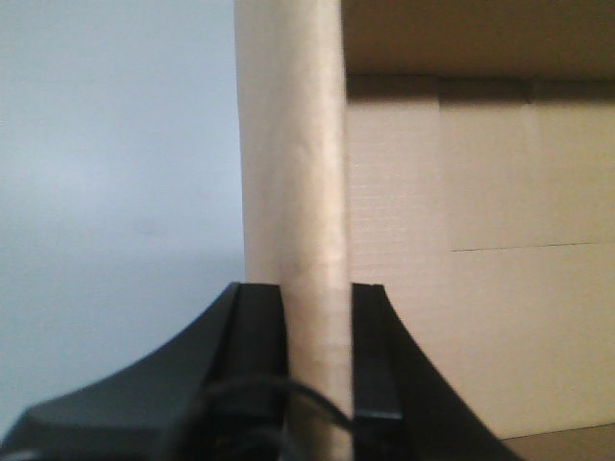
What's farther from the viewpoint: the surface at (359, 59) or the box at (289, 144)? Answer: The surface at (359, 59)
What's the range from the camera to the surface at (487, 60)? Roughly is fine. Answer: About 33 centimetres
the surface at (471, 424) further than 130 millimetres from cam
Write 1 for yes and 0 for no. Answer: 0
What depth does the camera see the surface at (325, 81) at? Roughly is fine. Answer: About 9 centimetres
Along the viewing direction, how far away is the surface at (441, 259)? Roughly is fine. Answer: About 33 centimetres
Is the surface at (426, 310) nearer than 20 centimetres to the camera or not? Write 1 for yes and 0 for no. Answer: 0
